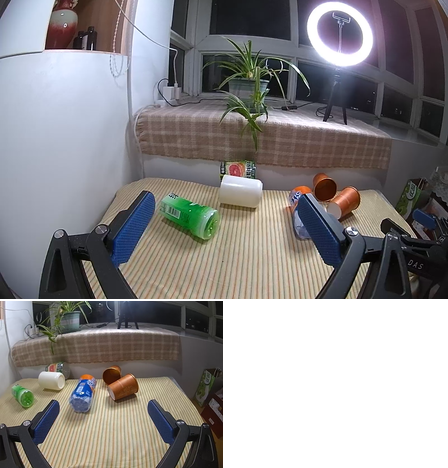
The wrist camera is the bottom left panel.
[request] How wide does the hand have to open to take the blue-orange bottle at (83,394)? Tell me briefly.
[reply] Roughly 5.9 centimeters.
[request] What's the camera's distance to the white cup at (51,380)? Tell me briefly.
[reply] About 36.2 centimeters.
